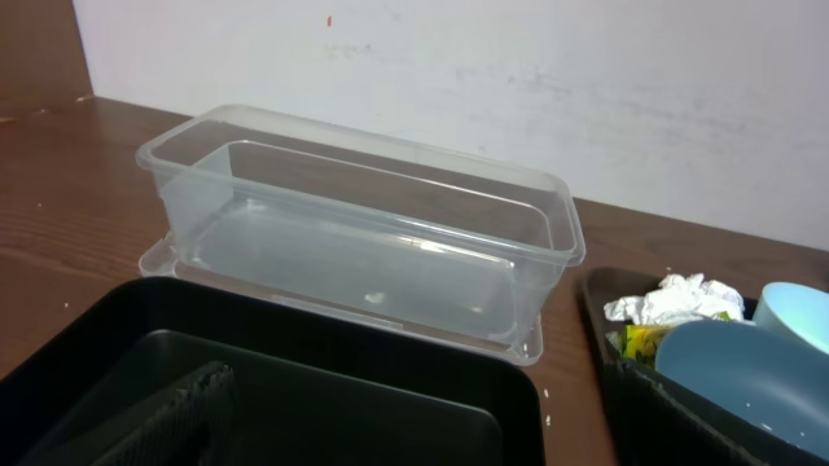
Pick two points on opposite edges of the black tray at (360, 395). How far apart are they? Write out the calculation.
Real size ≈ 26.9 cm
Edges: (14, 371), (521, 372)
Apparent size = √((521 - 14)² + (372 - 371)²) = 507 px
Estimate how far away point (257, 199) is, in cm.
30.0
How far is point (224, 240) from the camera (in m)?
0.33
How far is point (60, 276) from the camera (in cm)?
32.0
